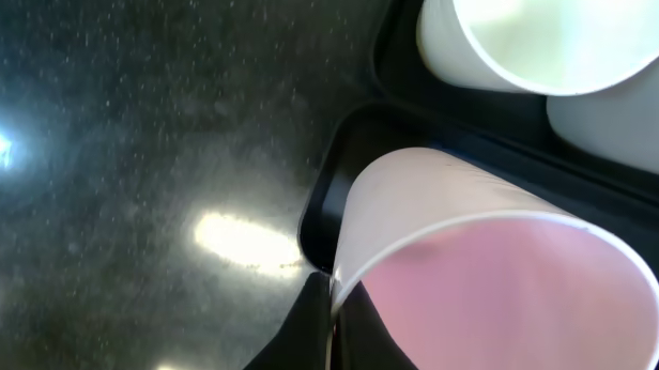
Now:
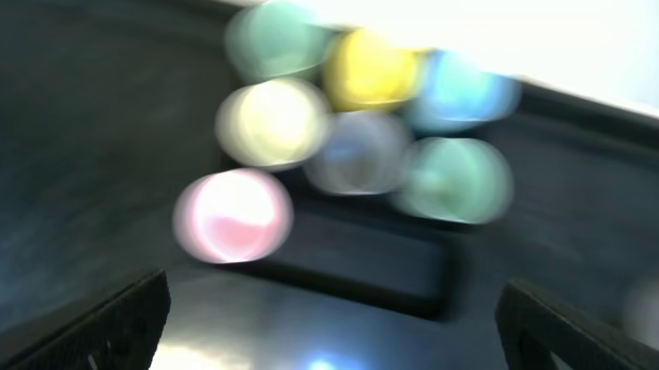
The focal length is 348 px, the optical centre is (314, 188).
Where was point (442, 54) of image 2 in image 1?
out of view
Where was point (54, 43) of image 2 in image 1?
out of view
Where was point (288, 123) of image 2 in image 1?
out of view
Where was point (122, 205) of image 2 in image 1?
[185, 118]
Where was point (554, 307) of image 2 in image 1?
on the gripper
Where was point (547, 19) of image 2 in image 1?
out of view
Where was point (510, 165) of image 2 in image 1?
out of view
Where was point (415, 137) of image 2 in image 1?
out of view
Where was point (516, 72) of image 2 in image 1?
out of view
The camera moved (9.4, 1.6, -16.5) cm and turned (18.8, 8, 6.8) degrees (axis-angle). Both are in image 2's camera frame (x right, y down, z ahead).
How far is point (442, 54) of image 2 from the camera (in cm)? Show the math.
In image 1: out of view, so can't triangulate
Estimated depth ≈ 32.3 cm
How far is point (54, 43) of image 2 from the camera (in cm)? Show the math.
In image 1: out of view, so can't triangulate
Estimated depth ≈ 36.9 cm
